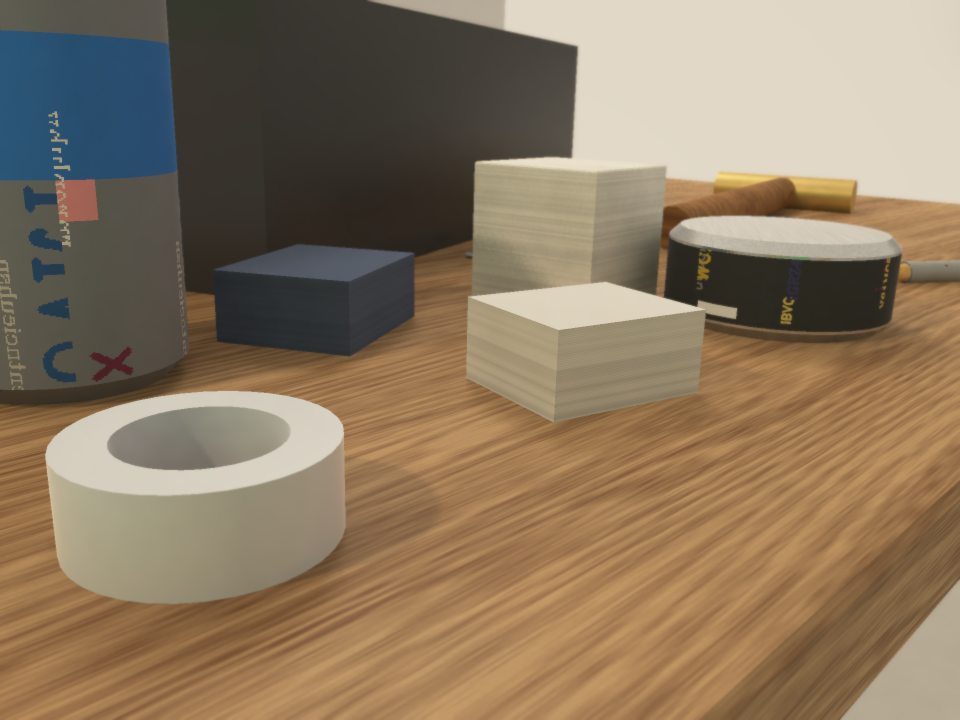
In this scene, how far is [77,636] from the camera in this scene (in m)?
0.13

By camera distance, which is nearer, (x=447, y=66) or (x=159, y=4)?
(x=159, y=4)

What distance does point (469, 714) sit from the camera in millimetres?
119

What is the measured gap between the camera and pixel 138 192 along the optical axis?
227mm

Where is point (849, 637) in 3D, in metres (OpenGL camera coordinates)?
(0.065, -0.049, -0.156)

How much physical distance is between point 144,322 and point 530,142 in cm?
40.0

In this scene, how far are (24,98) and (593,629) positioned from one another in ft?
0.57

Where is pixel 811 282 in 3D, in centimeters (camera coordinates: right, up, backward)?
(11.3, 2.7, -30.3)

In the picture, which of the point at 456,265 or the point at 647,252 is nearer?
the point at 647,252

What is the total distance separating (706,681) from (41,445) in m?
0.16

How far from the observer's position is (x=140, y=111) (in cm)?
22.4

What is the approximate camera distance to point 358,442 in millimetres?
212

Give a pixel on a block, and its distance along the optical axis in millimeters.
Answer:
[566, 224], 332 millimeters

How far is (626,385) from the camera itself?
239mm

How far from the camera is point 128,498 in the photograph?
0.14 m

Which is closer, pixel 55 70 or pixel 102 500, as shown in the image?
pixel 102 500

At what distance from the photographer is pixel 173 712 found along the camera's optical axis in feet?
0.39

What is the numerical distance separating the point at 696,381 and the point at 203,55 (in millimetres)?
222
